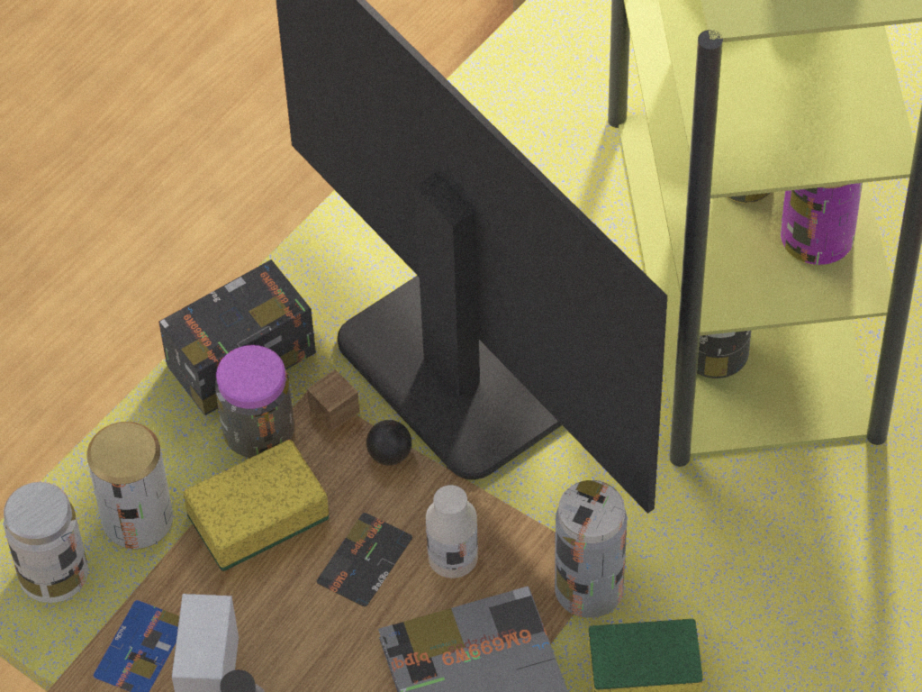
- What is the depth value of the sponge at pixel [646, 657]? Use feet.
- approximately 8.8 feet
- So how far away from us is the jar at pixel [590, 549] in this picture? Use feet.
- approximately 8.6 feet
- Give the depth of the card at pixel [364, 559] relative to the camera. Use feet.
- approximately 9.1 feet
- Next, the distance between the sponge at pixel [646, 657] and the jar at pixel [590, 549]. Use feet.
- approximately 0.4 feet
